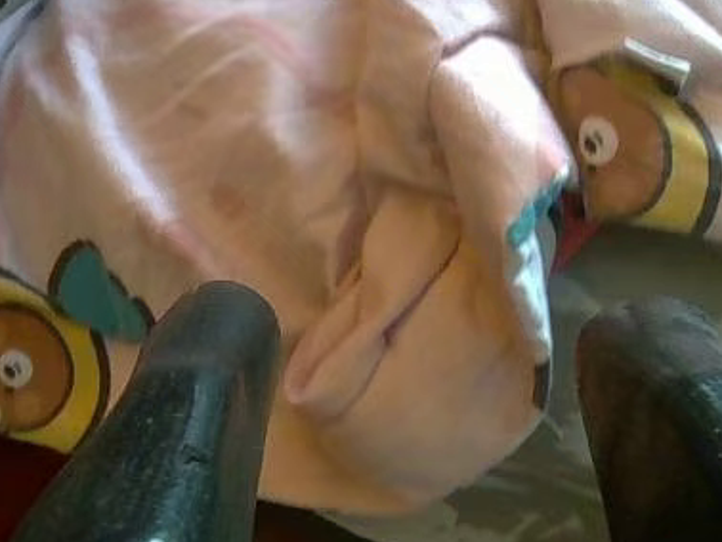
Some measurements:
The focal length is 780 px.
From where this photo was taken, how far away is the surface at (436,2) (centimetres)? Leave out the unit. 23.6
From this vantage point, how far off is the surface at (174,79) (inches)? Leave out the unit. 11.0
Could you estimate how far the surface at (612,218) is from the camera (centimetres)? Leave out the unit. 22.2
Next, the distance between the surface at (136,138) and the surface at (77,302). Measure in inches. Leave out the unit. 2.6
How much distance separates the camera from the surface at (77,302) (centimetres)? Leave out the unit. 28.9
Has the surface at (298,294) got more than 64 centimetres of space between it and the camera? no
